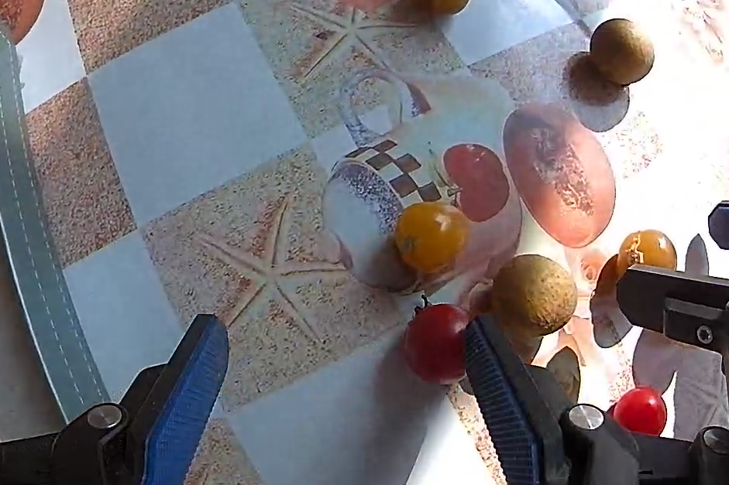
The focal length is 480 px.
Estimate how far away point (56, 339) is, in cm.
11.5
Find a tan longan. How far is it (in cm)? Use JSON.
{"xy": [535, 293], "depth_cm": 12.3}
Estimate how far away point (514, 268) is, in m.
0.13
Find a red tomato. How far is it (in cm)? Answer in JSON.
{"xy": [434, 342], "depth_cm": 12.6}
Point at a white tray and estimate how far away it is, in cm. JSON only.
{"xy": [1, 103], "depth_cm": 13.4}
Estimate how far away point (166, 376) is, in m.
0.09
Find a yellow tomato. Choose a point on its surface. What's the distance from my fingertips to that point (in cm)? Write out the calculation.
Where the fingertips would meet: pixel (344, 322), depth ≈ 13.1 cm
Yellow tomato: pixel (431, 234), depth ≈ 13.3 cm
Ahead = object depth − fingertip depth = 13.3 − 13.1 = 0.2 cm
Right of the fingertips ≈ 2.4 cm
Down from the fingertips ≈ -2.5 cm
Total distance = √(ahead² + right² + down²) = √(0.2² + 2.4² + (-2.5)²) = 3.5 cm
